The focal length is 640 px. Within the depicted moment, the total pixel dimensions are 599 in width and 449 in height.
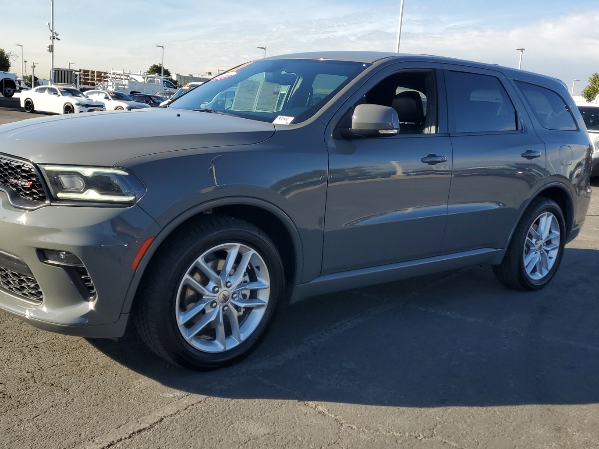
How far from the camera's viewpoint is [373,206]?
154 inches

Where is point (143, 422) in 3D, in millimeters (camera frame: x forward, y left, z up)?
(2864, 698, -884)

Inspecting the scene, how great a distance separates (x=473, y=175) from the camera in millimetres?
4558

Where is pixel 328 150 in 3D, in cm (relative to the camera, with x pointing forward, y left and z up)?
(367, -17, 43)

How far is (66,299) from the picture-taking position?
2974 millimetres

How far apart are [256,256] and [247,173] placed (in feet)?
1.53

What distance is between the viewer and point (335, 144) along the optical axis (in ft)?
12.2

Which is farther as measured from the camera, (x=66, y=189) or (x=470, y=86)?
(x=470, y=86)

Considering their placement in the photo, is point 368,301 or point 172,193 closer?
point 172,193

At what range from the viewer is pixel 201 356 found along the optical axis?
3321mm

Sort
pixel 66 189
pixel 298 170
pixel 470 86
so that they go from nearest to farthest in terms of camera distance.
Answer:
1. pixel 66 189
2. pixel 298 170
3. pixel 470 86

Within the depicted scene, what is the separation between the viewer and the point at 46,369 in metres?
3.31

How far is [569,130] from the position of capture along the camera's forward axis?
18.6 ft

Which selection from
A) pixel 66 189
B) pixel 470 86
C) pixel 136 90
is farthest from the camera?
pixel 136 90

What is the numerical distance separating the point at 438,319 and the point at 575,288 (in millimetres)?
1841

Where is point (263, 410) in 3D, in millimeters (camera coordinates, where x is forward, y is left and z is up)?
(3054, 173, -885)

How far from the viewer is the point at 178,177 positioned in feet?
10.0

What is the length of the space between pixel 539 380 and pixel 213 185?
7.00 feet

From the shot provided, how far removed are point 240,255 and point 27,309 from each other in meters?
1.07

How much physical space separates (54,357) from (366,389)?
1673mm

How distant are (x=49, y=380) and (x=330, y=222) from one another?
170cm

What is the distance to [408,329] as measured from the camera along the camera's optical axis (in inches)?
168
